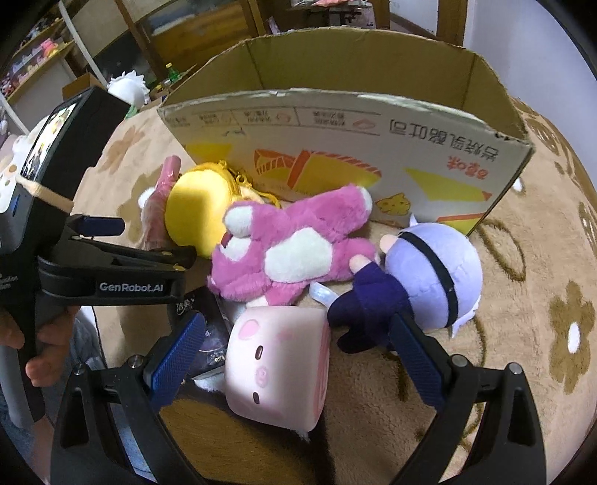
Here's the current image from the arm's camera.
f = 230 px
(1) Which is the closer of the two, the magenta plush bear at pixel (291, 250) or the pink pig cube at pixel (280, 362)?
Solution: the pink pig cube
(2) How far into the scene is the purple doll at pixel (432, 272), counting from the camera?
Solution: 10.7 centimeters
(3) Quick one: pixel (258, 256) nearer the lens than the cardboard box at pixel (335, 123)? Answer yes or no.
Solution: no
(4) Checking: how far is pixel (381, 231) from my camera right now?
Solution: 17.3 centimeters
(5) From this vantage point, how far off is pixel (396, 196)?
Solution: 13.7 centimeters
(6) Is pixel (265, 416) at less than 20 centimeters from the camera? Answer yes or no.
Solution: yes
